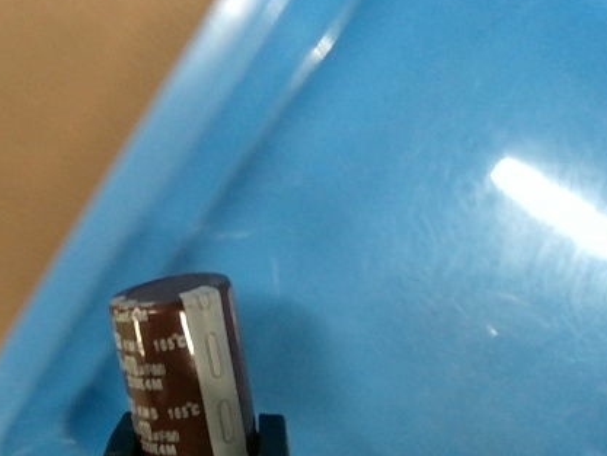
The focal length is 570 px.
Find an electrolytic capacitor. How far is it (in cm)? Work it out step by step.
Pixel: (182, 378)
Edge pixels: (129, 393), (245, 372)
Span in pixels = sqrt((245 - 129)^2 + (393 - 372)^2) = 118 px
Real span: about 2.6 cm
Distance from the camera = focal length * real span / span in pixels = 570 * 2.6 / 118 = 12.6 cm
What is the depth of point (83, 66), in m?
0.176
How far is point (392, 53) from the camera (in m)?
0.159
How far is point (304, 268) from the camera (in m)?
0.175
